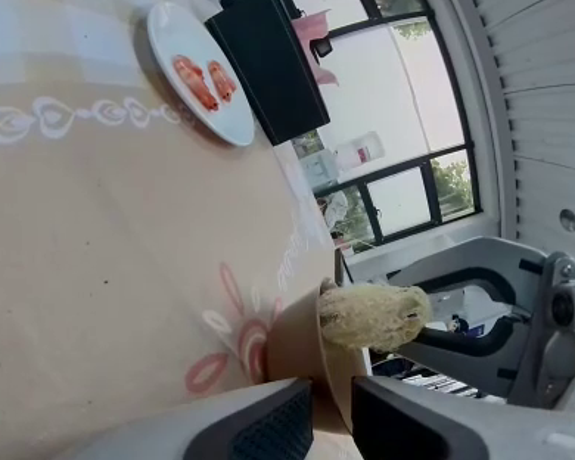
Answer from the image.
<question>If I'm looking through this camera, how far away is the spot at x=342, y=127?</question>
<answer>2.590 meters.</answer>
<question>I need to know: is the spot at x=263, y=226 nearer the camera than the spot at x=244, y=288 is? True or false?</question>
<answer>False.</answer>
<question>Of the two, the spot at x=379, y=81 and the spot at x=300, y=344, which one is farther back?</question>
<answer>The spot at x=379, y=81.</answer>
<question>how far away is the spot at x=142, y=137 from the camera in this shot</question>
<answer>0.113 meters.</answer>
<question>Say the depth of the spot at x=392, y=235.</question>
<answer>2.889 meters.</answer>
